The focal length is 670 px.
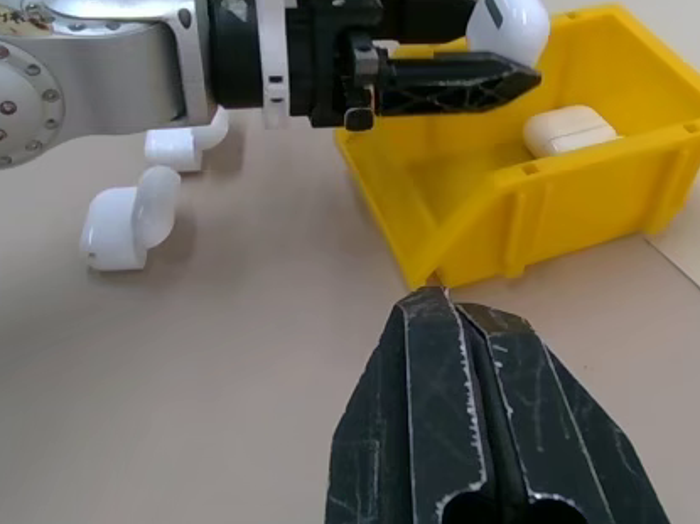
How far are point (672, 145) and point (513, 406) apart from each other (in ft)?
0.926

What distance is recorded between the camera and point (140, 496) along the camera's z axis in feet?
0.887

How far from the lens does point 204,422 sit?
29.3 centimetres

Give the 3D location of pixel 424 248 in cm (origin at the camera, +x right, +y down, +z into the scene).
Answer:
(3.5, -0.6, 30.9)

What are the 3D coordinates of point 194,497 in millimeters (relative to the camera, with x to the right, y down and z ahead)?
(-62, 95, 269)

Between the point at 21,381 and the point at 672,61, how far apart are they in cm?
36.0

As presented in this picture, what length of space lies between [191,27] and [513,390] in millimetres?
238

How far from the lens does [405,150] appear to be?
15.33 inches

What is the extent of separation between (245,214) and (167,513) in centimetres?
16.8

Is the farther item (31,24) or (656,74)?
(656,74)

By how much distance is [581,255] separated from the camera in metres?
0.347

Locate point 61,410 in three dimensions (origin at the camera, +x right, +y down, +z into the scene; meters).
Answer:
(-0.125, 0.065, 0.299)

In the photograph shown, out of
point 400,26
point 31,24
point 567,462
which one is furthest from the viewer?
point 400,26

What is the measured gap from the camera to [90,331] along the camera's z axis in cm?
32.8

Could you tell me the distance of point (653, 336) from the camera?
1.025 ft

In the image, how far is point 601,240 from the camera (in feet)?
1.146

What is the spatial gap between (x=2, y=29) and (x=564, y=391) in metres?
0.253

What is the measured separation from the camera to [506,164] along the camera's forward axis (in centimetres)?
39.4

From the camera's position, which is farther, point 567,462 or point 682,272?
point 682,272

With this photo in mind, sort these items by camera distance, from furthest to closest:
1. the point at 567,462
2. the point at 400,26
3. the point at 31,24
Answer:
the point at 400,26 > the point at 31,24 > the point at 567,462

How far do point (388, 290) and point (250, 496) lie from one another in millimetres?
120

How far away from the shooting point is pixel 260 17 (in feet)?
0.892

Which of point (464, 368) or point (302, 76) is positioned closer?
point (464, 368)
